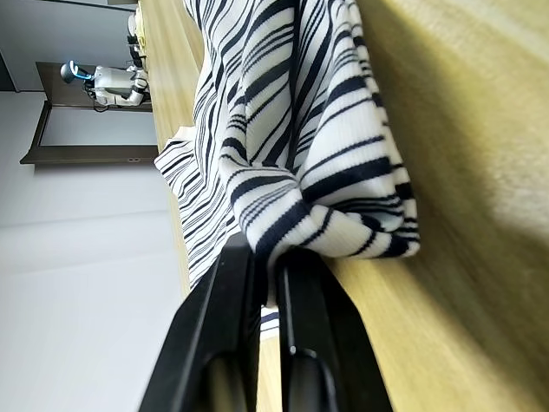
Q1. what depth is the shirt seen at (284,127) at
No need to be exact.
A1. 106 mm

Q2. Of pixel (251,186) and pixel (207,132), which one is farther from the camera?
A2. pixel (207,132)

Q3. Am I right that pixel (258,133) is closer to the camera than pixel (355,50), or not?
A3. no

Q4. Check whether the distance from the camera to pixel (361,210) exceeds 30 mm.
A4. yes

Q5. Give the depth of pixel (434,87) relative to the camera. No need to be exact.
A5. 67 mm

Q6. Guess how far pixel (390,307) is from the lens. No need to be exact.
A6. 81 mm

